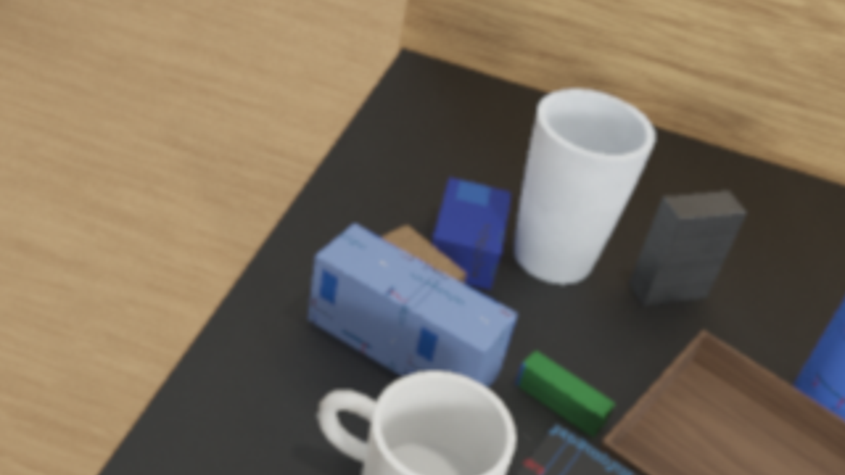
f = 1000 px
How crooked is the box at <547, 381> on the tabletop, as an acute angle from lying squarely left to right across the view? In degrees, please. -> about 38 degrees
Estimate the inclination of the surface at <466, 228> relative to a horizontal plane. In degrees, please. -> about 1 degree
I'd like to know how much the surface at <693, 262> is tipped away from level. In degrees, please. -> about 90 degrees
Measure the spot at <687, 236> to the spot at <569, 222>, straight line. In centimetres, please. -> about 9 centimeters
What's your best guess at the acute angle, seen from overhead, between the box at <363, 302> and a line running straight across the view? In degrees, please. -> about 33 degrees
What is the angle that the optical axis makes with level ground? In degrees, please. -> about 41 degrees
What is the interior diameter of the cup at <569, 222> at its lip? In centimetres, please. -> about 8 centimeters
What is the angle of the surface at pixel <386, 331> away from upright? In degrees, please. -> about 0 degrees
